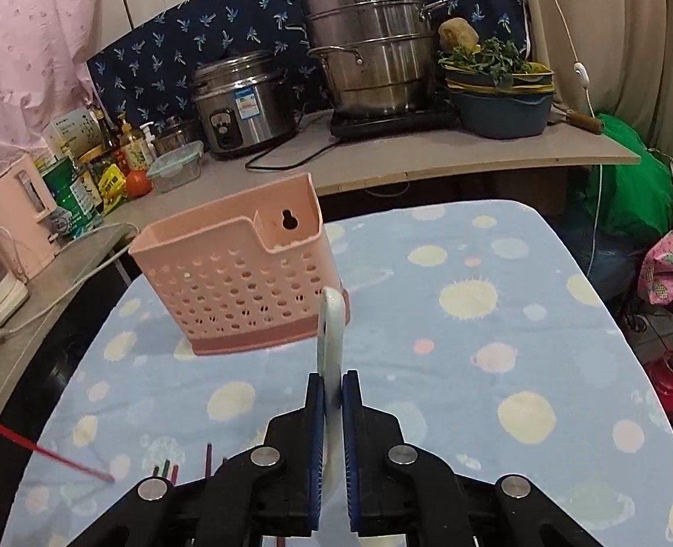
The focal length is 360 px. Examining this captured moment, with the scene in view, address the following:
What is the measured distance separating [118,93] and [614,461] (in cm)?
152.9

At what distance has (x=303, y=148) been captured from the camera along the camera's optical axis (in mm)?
815

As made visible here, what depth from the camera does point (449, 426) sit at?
0.821ft

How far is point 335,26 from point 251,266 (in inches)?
23.70

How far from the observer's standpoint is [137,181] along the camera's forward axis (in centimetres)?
85.8

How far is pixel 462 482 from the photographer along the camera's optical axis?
2.43 inches

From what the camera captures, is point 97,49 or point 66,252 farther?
point 97,49

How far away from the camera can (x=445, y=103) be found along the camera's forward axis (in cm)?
74.0

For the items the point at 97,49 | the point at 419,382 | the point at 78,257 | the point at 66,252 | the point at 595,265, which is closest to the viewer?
the point at 419,382

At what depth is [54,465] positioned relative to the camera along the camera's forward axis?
0.29 meters

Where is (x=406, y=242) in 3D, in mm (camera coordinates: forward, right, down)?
(467, 91, -40)

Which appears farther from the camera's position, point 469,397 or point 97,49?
point 97,49

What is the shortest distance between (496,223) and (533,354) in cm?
23.2

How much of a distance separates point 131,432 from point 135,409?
0.103 feet

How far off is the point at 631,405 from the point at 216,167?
94.9cm

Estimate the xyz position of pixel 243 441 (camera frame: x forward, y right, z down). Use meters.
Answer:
(0.284, -0.081, 0.145)

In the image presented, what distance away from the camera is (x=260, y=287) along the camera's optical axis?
0.33 metres

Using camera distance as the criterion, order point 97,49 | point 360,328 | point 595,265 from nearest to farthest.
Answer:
1. point 360,328
2. point 595,265
3. point 97,49

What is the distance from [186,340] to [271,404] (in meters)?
0.17

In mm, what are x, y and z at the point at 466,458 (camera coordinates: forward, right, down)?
(225, 94, 132)

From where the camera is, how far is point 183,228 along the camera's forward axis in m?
0.36

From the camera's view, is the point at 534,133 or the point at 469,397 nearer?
the point at 469,397

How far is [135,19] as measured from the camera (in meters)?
0.93
